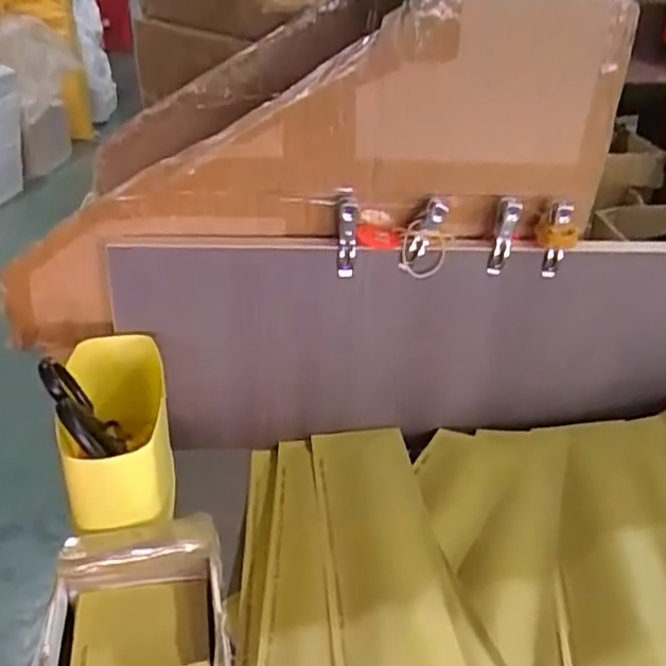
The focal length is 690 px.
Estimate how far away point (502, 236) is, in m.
0.53
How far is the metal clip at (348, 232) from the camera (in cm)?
53.4
